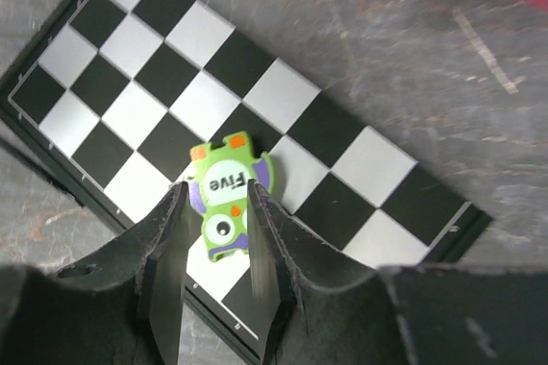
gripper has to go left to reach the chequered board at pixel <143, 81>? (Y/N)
Y
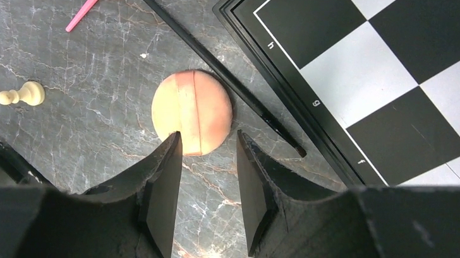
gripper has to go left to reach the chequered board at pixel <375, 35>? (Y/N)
N
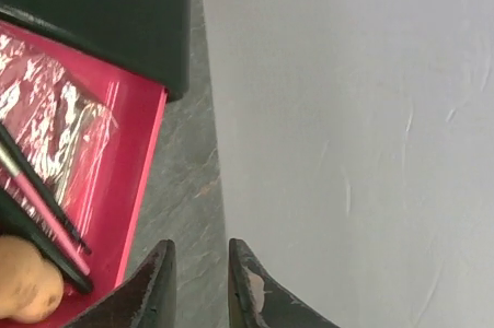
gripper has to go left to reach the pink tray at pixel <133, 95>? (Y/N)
Y
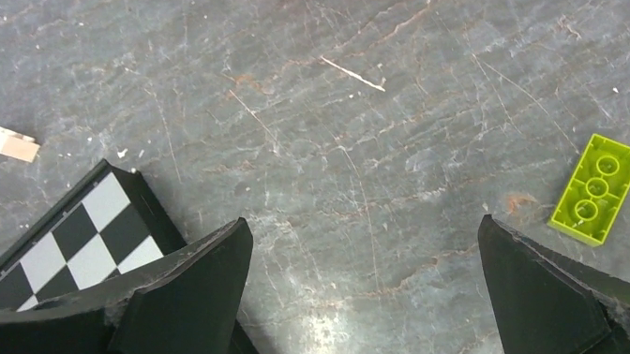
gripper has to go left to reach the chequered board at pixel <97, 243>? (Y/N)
Y
